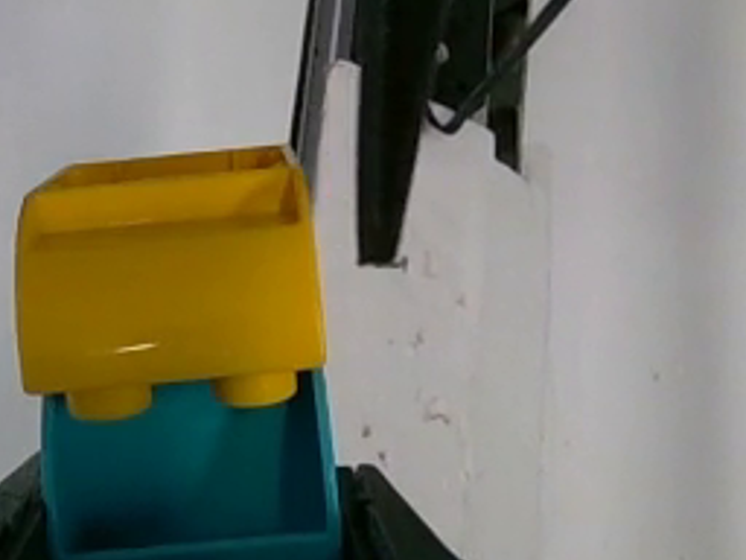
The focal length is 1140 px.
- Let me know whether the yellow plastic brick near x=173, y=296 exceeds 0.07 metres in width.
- No.
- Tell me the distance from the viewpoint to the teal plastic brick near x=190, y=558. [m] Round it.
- About 0.12 metres.
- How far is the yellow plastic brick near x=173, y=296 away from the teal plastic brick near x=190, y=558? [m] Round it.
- It comes to 0.03 metres.
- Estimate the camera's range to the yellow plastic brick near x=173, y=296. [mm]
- I'd say 116 millimetres.
